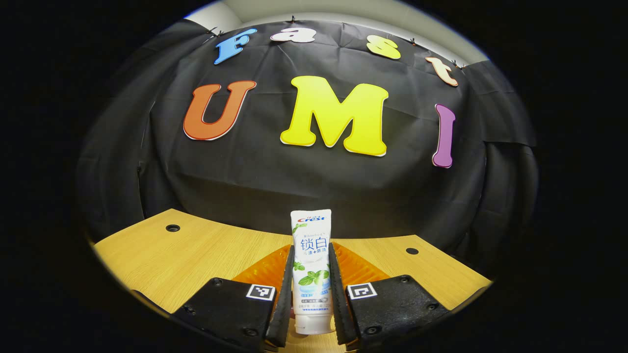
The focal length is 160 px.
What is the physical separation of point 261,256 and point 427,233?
65.9cm

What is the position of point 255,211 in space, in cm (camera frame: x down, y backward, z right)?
(11.3, -46.3, -17.7)

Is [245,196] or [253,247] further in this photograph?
[245,196]

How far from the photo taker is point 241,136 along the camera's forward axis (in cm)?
44.8

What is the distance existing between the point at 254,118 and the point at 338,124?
0.269 m

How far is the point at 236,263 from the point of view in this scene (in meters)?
0.276

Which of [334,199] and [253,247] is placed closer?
[253,247]

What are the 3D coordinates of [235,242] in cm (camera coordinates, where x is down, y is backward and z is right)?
(19.6, -35.8, -20.8)

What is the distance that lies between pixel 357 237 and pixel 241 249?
14.82 inches

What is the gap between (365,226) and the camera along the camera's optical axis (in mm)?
492

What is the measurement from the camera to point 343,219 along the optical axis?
0.483 metres

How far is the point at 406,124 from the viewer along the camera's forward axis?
0.457m

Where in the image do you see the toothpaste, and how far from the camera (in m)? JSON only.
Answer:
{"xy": [311, 269], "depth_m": 0.094}

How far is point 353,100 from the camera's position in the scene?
445mm

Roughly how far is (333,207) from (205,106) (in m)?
0.626

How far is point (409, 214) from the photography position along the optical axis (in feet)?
1.623

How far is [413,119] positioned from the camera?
456mm
